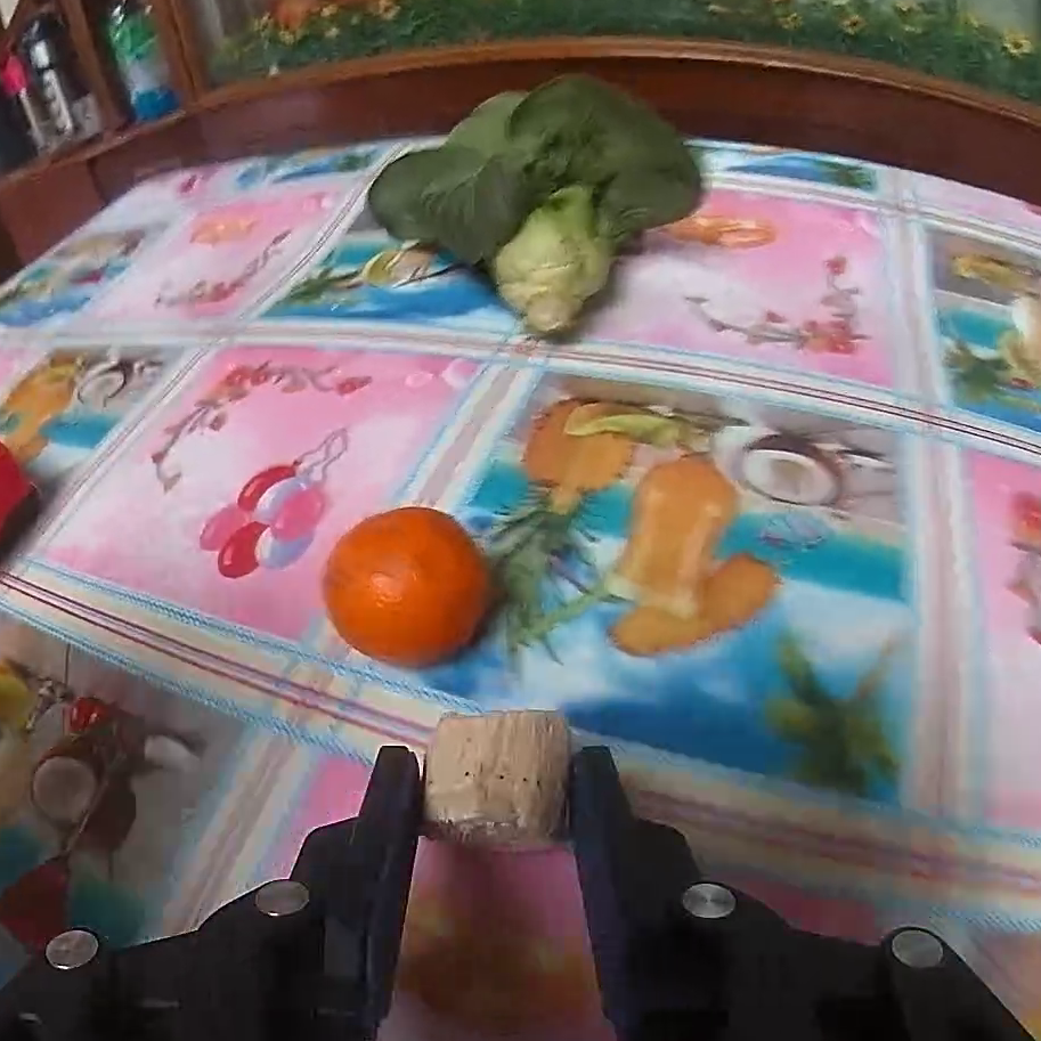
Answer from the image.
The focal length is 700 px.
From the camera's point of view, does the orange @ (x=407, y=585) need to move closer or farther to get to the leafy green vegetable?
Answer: farther
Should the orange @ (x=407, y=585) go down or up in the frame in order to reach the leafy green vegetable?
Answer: up
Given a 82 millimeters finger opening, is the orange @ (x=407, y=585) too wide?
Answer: no
